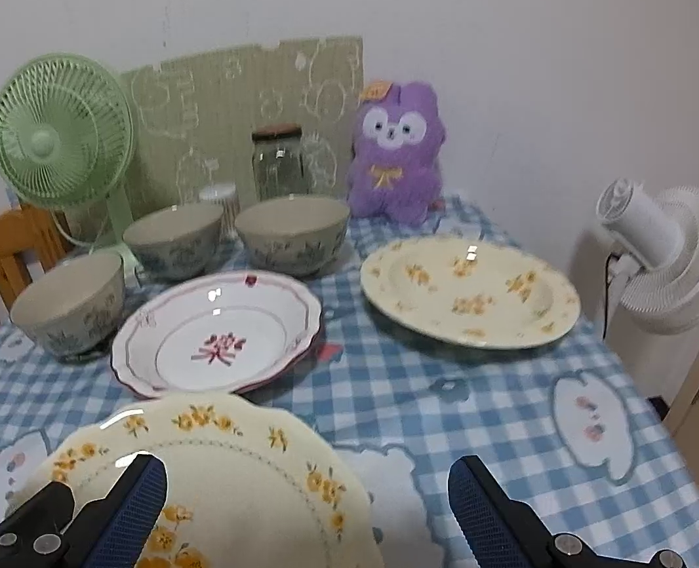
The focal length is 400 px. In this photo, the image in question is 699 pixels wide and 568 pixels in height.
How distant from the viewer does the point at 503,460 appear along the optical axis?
22.6cm

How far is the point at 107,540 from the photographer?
61mm

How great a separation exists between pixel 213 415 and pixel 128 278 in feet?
1.100

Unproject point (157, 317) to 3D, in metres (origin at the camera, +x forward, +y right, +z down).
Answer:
(0.344, -0.177, 0.027)

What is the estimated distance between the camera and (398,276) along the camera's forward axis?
392 mm

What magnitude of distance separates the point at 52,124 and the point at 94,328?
0.872ft

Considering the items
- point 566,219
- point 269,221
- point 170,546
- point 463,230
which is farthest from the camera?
point 566,219

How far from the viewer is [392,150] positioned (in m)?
0.545

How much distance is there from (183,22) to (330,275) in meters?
0.480

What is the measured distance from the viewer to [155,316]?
343 millimetres

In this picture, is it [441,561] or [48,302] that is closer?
[441,561]

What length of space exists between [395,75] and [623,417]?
56.8 centimetres

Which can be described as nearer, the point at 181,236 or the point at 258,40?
the point at 181,236

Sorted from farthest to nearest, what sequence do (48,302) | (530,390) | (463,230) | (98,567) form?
(463,230) → (48,302) → (530,390) → (98,567)

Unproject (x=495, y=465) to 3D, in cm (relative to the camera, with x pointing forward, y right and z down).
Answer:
(22.3, 9.5, 10.9)

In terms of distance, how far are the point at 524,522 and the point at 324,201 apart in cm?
42.4

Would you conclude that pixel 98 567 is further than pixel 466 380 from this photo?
No

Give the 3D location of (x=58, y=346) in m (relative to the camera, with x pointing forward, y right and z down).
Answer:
(0.287, -0.256, 0.046)

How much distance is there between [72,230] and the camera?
643 mm

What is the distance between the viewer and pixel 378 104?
22.14 inches

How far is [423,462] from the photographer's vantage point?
0.752 feet

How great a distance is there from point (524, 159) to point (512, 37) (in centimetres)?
22.9

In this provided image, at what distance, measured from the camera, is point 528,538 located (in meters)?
0.070
